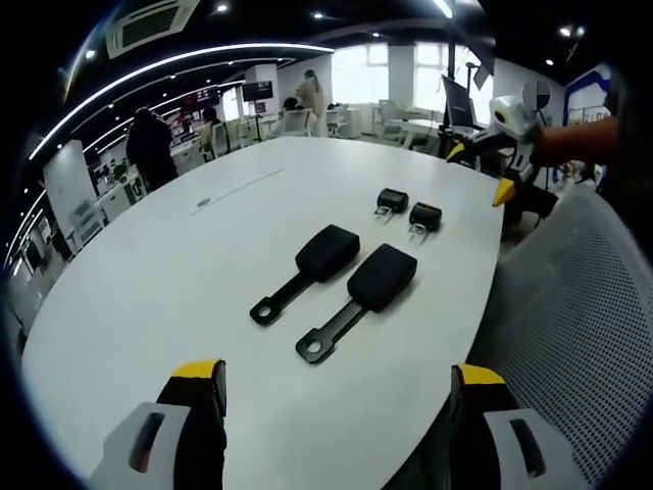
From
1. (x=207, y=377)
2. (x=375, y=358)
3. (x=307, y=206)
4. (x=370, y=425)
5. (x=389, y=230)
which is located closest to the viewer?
(x=207, y=377)

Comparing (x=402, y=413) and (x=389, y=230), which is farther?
(x=389, y=230)

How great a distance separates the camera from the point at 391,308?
8.74 inches

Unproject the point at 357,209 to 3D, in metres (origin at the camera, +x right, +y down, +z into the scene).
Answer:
(0.040, -0.083, 0.365)

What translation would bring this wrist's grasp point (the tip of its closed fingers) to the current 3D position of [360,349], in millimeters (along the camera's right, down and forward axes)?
(21, 28, 75)

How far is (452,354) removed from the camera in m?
0.176

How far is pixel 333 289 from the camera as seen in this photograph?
0.801ft

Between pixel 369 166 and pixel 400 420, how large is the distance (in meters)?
0.541

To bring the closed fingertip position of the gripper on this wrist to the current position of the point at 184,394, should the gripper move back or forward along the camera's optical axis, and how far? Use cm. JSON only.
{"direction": "back", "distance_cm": 5.7}

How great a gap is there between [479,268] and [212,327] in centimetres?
35.0

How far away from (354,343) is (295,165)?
0.508 m

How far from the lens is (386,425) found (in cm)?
13.6

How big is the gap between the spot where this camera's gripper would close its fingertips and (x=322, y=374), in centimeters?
7.6

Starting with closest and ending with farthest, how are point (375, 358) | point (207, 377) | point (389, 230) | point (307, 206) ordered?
point (207, 377) → point (375, 358) → point (389, 230) → point (307, 206)

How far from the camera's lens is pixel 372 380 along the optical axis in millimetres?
168

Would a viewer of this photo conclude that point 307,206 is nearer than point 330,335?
No

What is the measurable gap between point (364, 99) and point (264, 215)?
175.29 inches

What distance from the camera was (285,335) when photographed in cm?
20.4

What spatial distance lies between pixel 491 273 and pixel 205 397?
334mm

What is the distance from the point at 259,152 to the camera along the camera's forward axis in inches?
28.03

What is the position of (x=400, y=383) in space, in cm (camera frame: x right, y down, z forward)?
(5.9, 11.2, 16.3)

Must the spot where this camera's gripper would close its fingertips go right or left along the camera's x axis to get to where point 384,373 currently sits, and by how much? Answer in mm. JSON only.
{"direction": "right", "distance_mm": 41}

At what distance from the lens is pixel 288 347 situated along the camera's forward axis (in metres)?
0.194

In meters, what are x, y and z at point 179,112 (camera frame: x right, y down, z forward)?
(-3.243, -3.035, 2.838)

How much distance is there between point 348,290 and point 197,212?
386 mm

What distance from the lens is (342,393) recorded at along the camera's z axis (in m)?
0.160

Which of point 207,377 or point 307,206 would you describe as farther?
point 307,206
